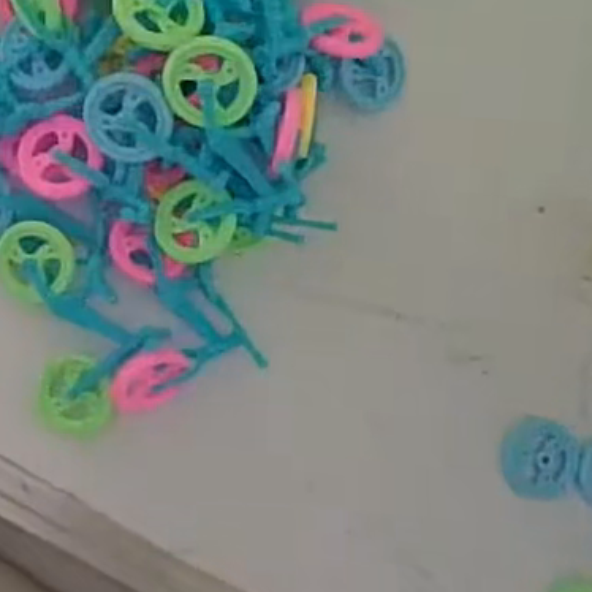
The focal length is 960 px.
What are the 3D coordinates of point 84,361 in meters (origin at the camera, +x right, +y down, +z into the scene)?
(-0.077, 0.024, 0.344)

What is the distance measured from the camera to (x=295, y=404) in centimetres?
43.4

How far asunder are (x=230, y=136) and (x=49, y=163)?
6.7 cm

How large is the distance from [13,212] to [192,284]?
0.070m

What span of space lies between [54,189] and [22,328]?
6.2 cm

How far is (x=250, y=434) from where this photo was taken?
0.436m

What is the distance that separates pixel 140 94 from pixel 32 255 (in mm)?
71

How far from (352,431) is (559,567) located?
0.332ft

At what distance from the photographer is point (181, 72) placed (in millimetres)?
307

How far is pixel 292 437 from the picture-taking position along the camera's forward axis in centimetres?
43.2

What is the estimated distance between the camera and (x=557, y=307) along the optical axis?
1.286ft

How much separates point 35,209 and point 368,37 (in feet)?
0.442

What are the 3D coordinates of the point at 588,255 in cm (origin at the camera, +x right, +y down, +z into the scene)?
(11.6, -1.6, 39.0)

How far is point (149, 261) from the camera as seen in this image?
34.9 cm

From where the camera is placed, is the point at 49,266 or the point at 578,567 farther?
the point at 578,567

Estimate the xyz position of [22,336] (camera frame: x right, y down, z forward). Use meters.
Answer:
(-0.106, 0.016, 0.366)

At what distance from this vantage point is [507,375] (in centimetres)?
39.7

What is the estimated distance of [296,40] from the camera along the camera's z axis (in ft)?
1.064

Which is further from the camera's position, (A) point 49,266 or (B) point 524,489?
(B) point 524,489

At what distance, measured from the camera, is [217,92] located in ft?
1.011
